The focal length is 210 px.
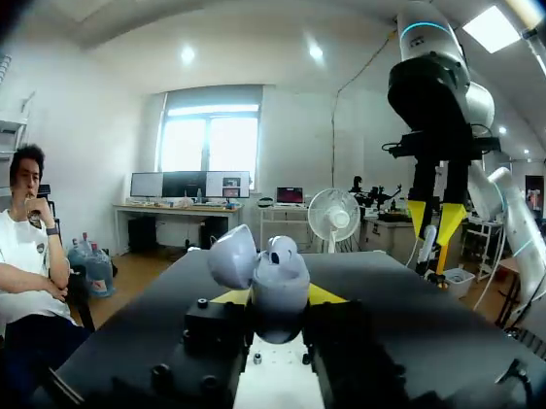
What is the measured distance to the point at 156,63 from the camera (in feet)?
6.042

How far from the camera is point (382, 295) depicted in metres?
0.359

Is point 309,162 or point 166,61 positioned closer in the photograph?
point 166,61

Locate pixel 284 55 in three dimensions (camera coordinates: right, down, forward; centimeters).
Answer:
(12.6, -182.4, 202.4)

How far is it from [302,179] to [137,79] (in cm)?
288.6

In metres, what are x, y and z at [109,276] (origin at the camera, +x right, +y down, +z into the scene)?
(-1.480, 0.640, 1.317)

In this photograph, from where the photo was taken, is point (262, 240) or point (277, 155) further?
point (277, 155)

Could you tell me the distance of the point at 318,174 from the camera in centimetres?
285.0

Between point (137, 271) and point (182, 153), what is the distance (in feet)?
5.966

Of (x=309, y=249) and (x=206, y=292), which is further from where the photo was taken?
(x=309, y=249)

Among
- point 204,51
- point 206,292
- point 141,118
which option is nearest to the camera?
point 206,292

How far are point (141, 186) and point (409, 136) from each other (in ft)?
9.722

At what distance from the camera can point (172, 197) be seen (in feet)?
7.974

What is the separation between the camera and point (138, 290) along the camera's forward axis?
4.820 ft

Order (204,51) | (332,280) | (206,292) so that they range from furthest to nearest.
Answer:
(204,51) > (332,280) > (206,292)

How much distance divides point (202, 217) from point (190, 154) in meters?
0.955

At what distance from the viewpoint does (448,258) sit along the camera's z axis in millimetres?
1374

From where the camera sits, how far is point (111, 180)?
2.064 metres

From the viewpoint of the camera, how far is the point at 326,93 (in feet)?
9.078

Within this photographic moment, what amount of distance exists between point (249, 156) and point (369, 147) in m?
1.826

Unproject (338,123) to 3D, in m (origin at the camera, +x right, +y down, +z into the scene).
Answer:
(0.982, -1.218, 2.803)

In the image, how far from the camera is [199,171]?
2.471 m

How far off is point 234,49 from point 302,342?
2622mm
